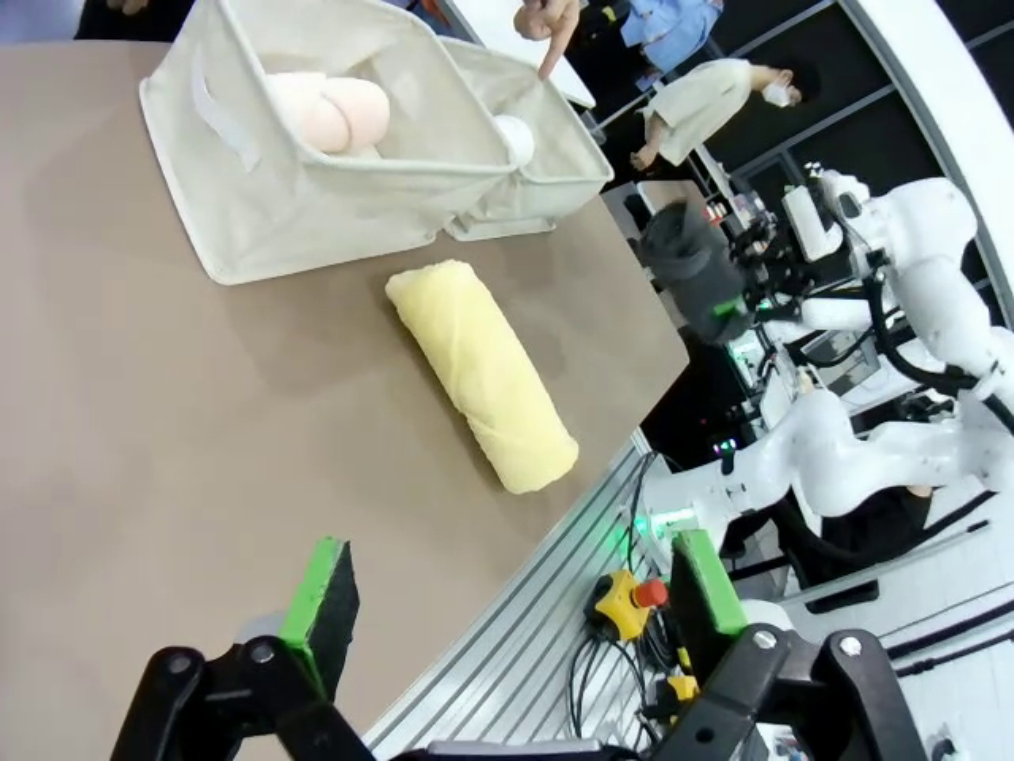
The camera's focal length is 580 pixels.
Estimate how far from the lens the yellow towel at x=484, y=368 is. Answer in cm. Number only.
48.4
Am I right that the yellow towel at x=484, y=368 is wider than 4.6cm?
Yes.
